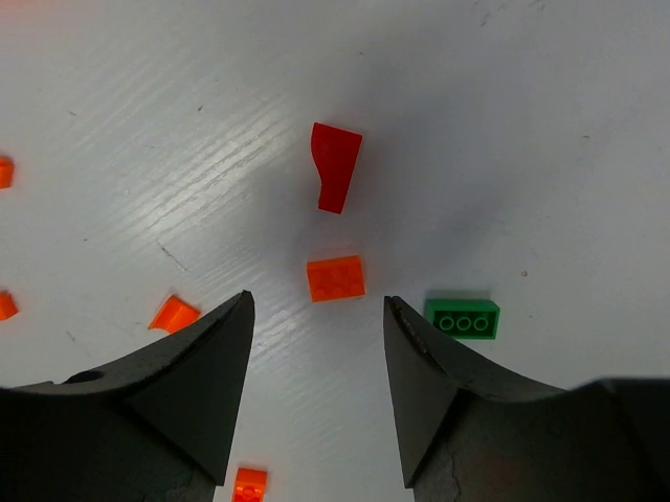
What distance separates the orange brick located at (335, 279) from the camera (millimetres)?

The camera is 180 mm from the orange brick located at (335, 279).

Work out whether the surface at (110, 482) or the table located at (522, 105) is the more distant one.

The table located at (522, 105) is deeper.

Would the surface at (187, 340) be farther from the viewpoint than the surface at (81, 223)?

nope

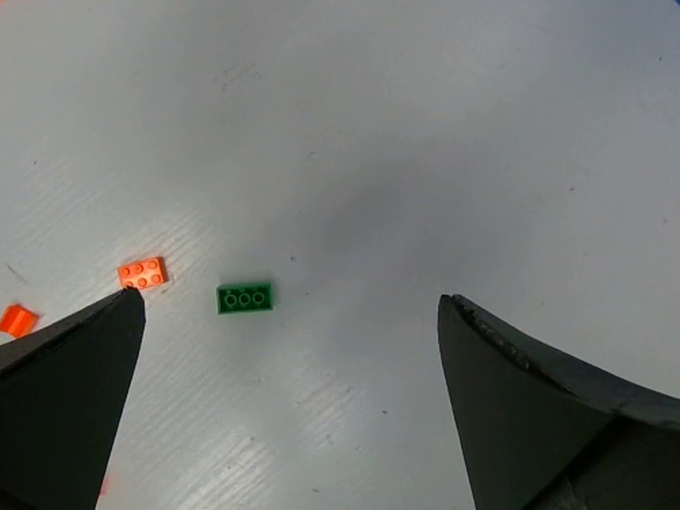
What distance separates the orange lego located at (142, 272) from the camera (millimetres)?

The camera is 302 mm from the orange lego located at (142, 272).

Work out whether the surface at (142, 361) or the surface at (6, 441) is the more distant one.

The surface at (142, 361) is deeper.

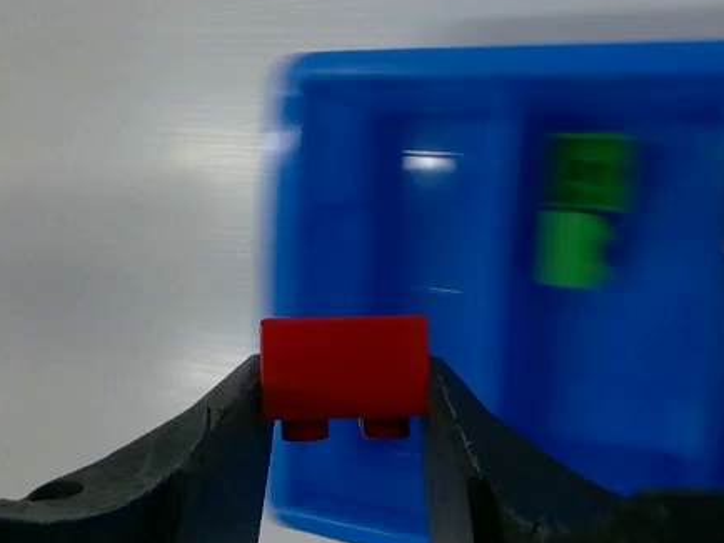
What distance separates the red lego located at (344, 367) from the camera (millimetres)?

The camera is 126 mm from the red lego located at (344, 367).

Work out whether the blue bin located at (339, 502) or the surface at (147, 400) is the more distant one.

The surface at (147, 400) is deeper.

